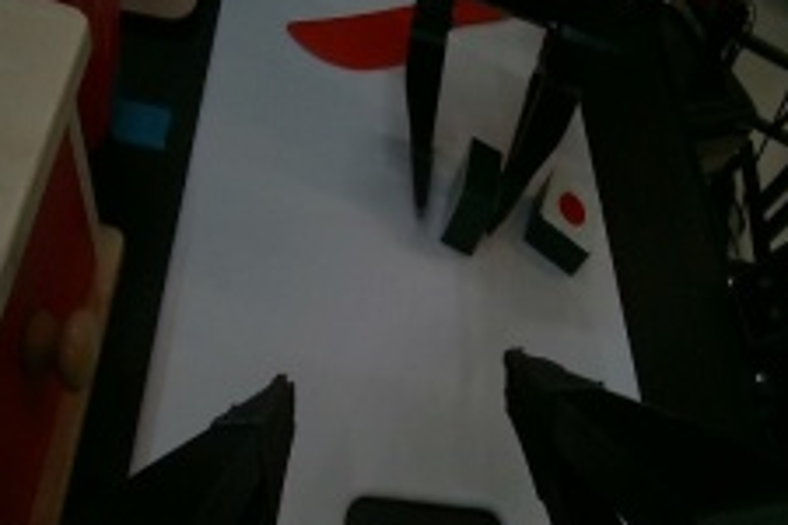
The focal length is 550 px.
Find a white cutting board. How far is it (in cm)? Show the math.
Position in the image: (302, 253)
Edges: (173, 254), (626, 343)
Size in pixels = sqrt((626 - 173)**2 + (343 - 254)**2) = 462 px
Actual size ~ 28.0 cm
Depth = focal length * actual size / size in pixels = 550 * 28.0 / 462 = 33.3 cm
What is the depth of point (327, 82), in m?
0.38
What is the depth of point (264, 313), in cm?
29.5
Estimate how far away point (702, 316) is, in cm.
39.1
